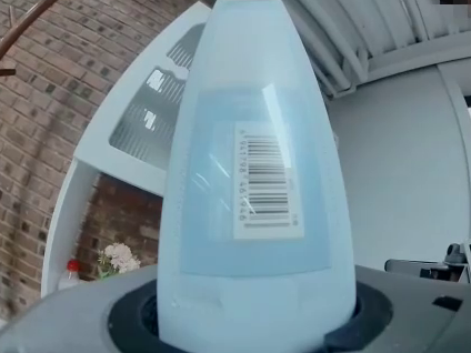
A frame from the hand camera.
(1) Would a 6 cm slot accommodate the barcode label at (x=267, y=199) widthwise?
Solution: Yes.
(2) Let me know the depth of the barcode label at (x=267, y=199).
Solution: I'd estimate 0.07 m.
